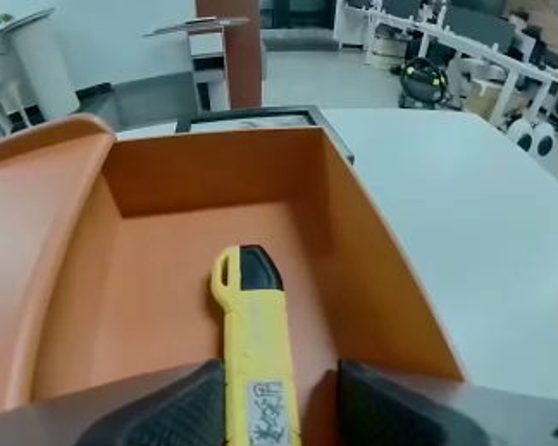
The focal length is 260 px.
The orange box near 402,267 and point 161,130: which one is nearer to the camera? The orange box near 402,267 is closer to the camera.
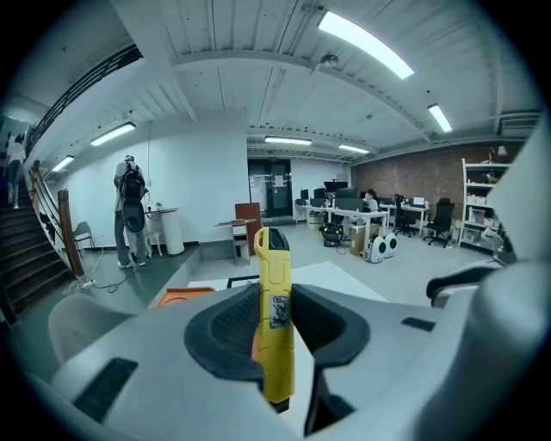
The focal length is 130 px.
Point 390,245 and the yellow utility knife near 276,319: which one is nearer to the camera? The yellow utility knife near 276,319 is closer to the camera.
